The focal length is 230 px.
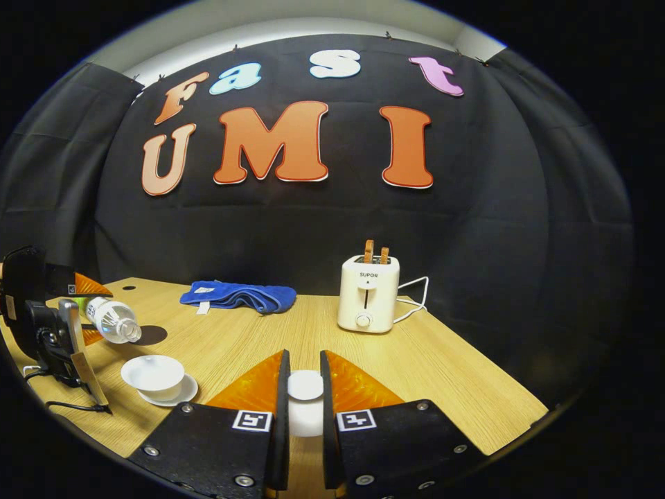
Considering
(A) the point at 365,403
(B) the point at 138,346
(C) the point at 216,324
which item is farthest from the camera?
(C) the point at 216,324

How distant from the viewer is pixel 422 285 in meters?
0.623

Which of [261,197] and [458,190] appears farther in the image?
[261,197]

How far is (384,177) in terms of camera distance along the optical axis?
1.851 ft

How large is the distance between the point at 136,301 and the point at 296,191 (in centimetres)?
64.3

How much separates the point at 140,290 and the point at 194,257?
0.272 meters

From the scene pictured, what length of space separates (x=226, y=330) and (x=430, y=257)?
0.573m

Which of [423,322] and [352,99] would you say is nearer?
[423,322]

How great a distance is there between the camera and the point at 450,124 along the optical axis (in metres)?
0.502

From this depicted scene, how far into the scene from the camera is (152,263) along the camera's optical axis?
2.218 feet

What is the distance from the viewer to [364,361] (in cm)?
32.5

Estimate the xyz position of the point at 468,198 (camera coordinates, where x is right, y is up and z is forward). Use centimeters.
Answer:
(39.6, 16.4, 53.7)

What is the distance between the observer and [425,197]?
56.1cm

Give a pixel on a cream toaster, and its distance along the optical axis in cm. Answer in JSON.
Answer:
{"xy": [367, 301], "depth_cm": 41.7}

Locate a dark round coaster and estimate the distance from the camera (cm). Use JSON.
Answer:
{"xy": [153, 335], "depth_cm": 31.8}

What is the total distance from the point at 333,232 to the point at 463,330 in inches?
21.95

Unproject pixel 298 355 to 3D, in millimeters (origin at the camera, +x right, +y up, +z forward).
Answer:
(-53, -209, 343)

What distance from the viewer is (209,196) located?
62.7cm

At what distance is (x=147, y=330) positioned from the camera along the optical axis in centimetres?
33.3

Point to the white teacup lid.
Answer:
(305, 385)

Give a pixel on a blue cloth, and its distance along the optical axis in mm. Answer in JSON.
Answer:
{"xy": [237, 296], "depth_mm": 564}

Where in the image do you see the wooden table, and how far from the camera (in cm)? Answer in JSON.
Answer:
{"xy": [445, 374], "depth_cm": 26.0}
